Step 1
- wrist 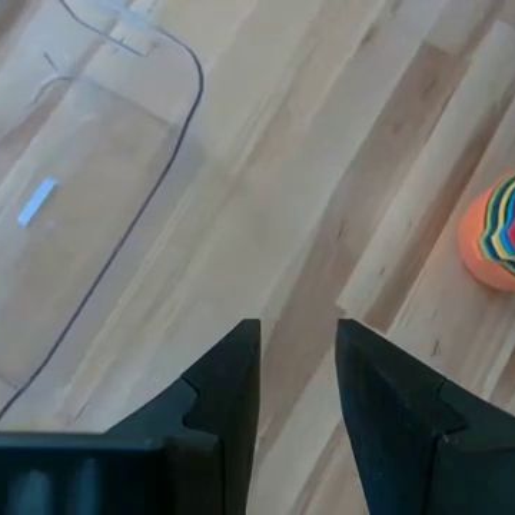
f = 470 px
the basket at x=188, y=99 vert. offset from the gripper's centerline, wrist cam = 5.1 centimetres up
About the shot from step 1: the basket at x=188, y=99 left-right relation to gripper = left
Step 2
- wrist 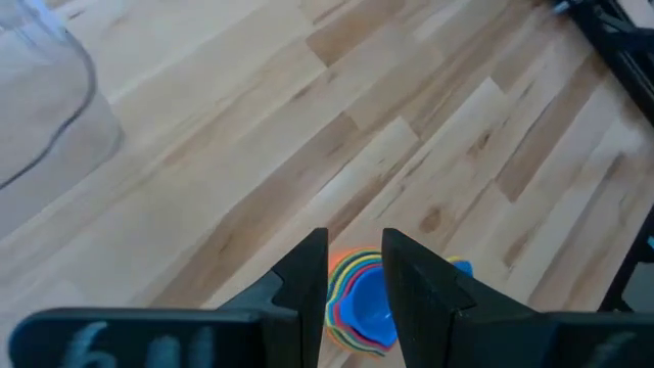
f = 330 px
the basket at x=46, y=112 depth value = 26.4 centimetres
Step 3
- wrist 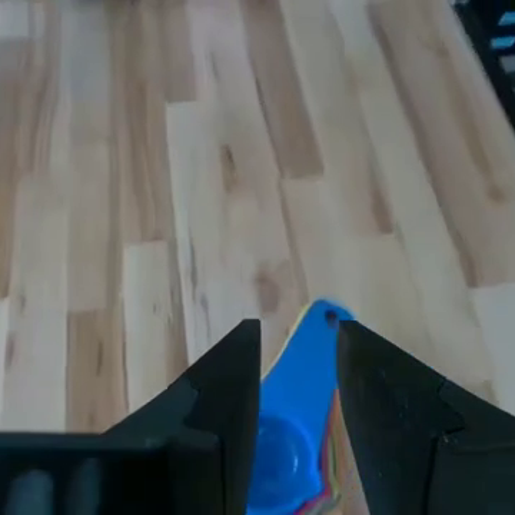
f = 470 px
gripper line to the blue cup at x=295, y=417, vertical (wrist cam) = 11.0 centimetres down
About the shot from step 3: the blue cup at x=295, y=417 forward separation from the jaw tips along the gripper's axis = 11.1 centimetres
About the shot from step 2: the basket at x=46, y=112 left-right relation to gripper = left
